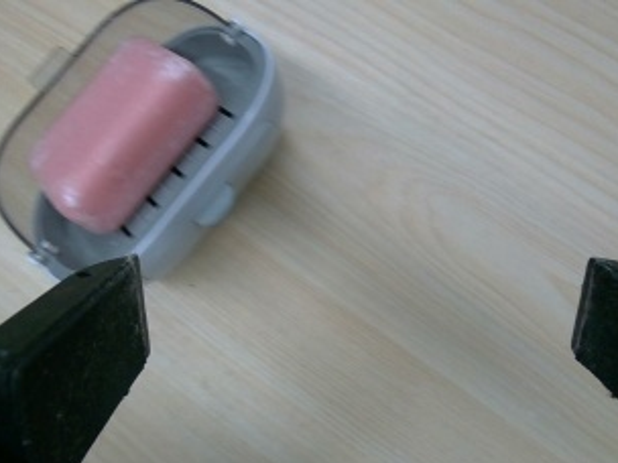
Am I right that the pink soap bar at (106, 151) is wider than 10 cm? True or false? Answer: False.
The pink soap bar at (106, 151) is how far from the camera? Tell me briefly. Answer: Somewhere near 17.6 cm.
What's the span of the pink soap bar at (106, 151) along its longest direction? Tell me briefly. Answer: About 8.1 cm.
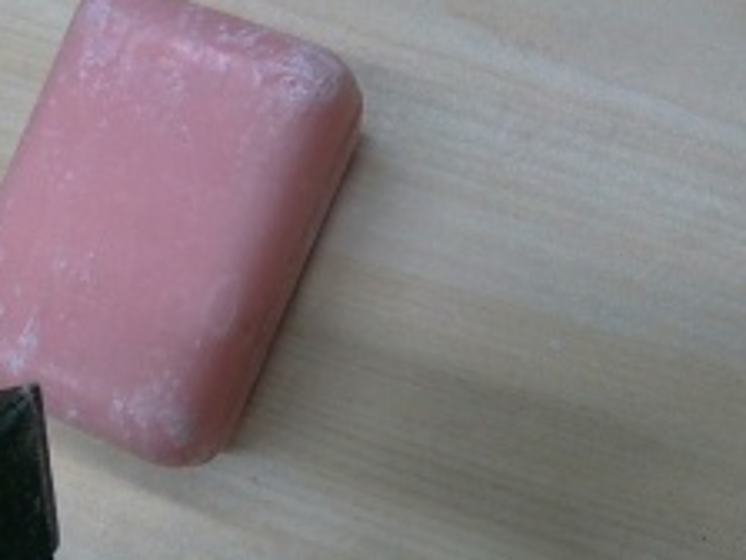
Am I right that the soap bar at (174, 171) is wider than 3 cm? True or false? Answer: True.
The soap bar at (174, 171) is how far from the camera? Tell me briefly. Answer: Somewhere near 12.0 cm.
